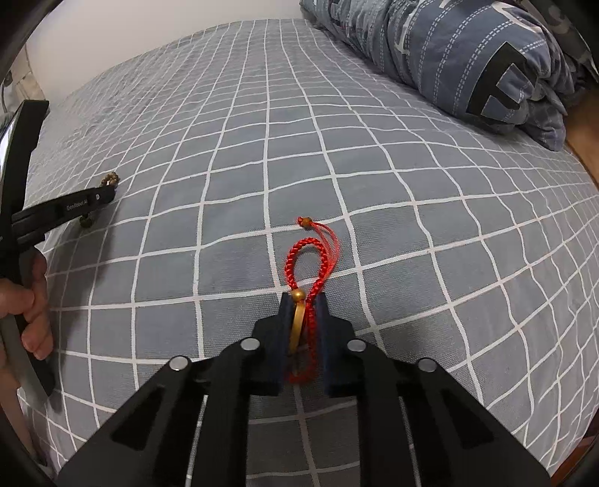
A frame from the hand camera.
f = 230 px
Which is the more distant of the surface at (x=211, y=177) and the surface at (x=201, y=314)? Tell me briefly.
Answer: The surface at (x=211, y=177) is more distant.
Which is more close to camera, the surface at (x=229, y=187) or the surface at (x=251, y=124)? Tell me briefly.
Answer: Looks like the surface at (x=229, y=187).
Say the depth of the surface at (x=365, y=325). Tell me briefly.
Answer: It's roughly 11.2 cm from the lens.
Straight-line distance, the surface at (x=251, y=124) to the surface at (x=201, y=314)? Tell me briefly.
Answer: That's roughly 19.8 cm.
